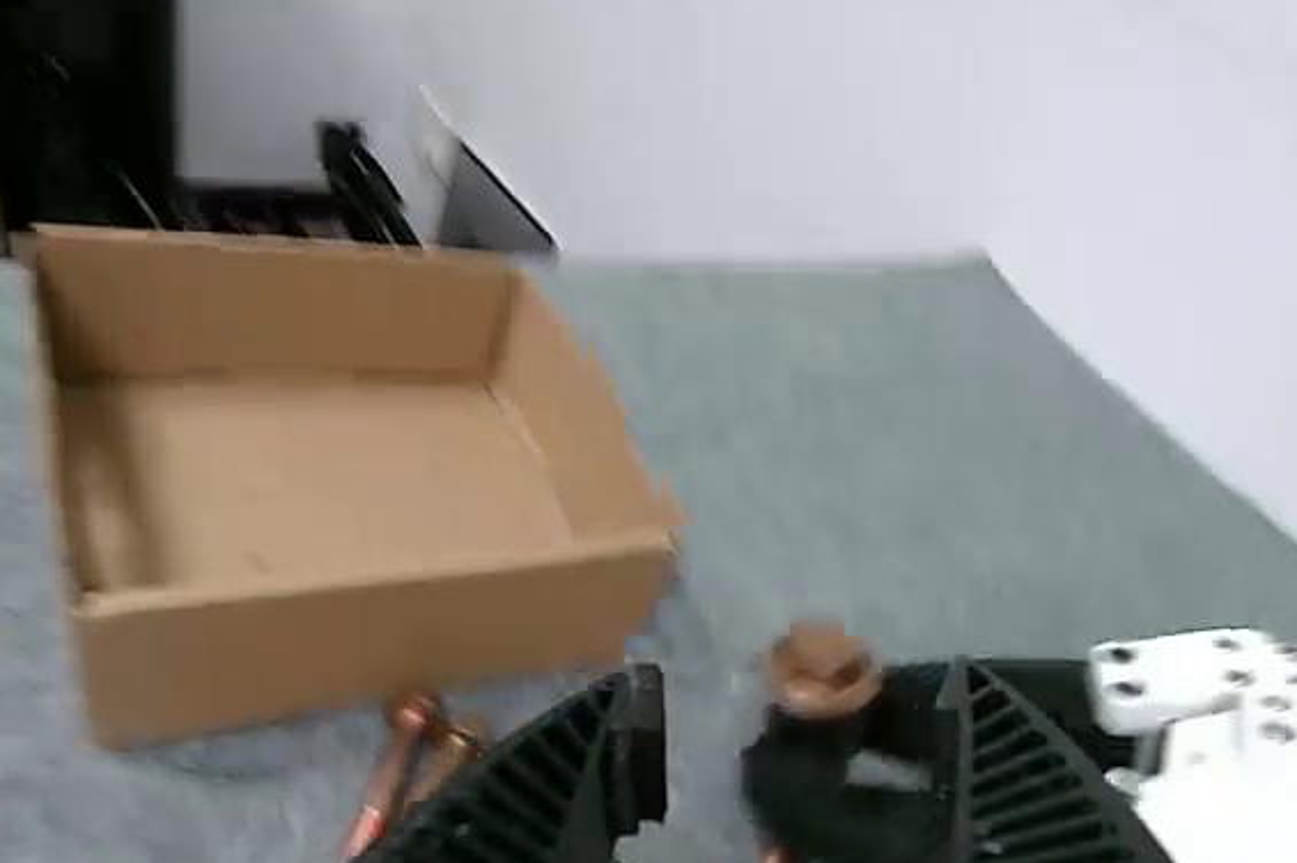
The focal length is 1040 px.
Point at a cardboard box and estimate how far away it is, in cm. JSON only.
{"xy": [350, 473], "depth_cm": 45.3}
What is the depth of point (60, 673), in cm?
35.1
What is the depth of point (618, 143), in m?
1.08
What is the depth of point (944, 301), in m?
0.74
